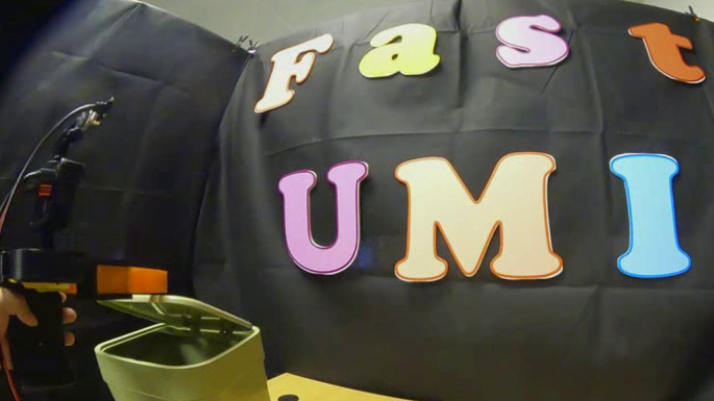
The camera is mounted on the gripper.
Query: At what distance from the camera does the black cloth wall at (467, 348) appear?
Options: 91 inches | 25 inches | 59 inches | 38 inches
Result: 25 inches
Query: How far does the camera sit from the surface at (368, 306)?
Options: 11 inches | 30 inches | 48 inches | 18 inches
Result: 30 inches
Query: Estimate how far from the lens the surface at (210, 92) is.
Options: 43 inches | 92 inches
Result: 43 inches
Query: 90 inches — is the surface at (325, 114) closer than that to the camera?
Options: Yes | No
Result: Yes
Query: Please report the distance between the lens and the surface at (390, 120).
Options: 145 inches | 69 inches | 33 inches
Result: 33 inches
